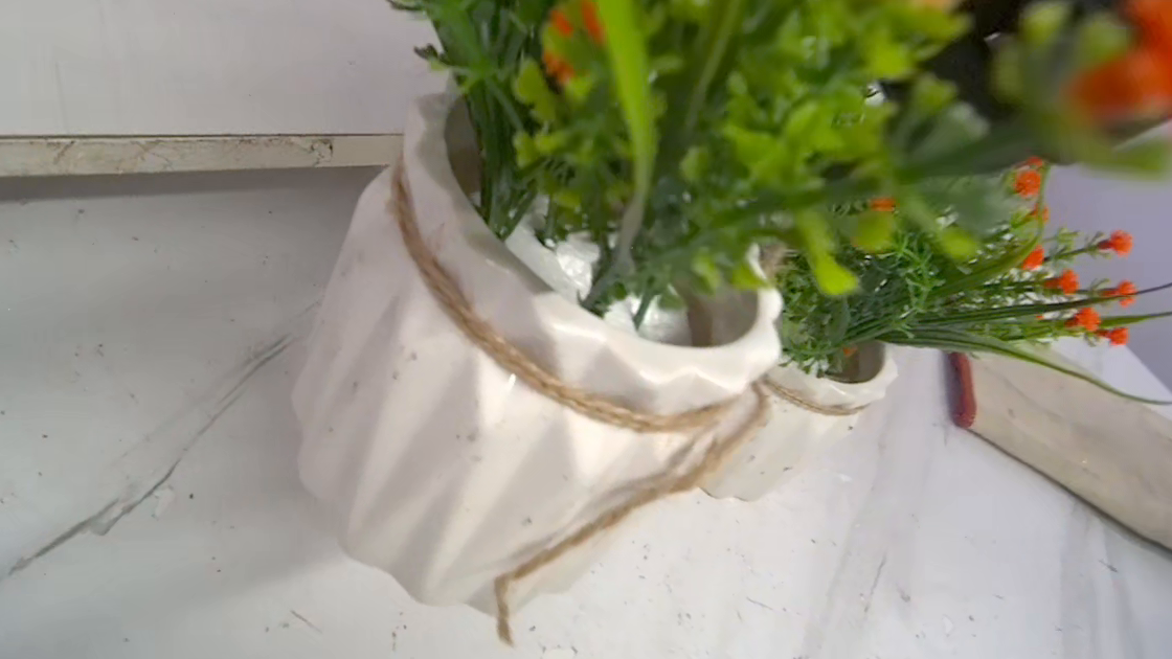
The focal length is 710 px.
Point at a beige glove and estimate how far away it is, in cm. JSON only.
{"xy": [1133, 466], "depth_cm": 43.9}
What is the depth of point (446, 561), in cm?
15.3
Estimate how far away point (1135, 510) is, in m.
0.417
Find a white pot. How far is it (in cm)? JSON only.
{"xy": [456, 470], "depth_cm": 13.7}
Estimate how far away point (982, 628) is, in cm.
33.7
